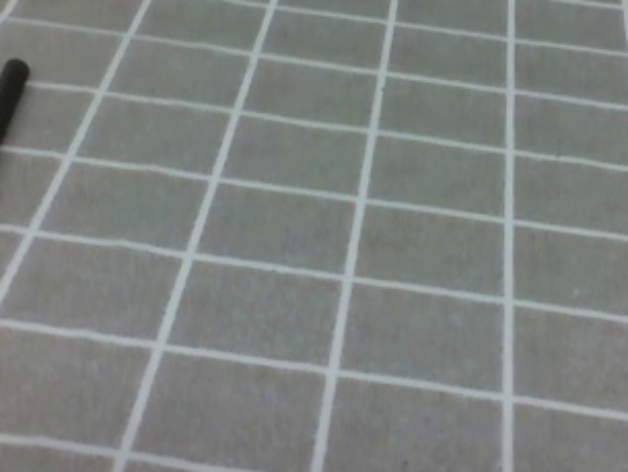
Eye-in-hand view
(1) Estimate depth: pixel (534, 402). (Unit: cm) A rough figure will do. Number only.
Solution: 34
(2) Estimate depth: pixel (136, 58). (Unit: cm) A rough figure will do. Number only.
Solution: 45
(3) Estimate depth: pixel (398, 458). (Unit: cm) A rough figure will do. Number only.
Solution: 32
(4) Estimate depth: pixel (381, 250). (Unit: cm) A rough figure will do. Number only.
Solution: 38
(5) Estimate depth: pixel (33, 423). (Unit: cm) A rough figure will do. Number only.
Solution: 32
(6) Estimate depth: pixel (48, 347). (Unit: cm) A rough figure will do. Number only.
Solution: 34
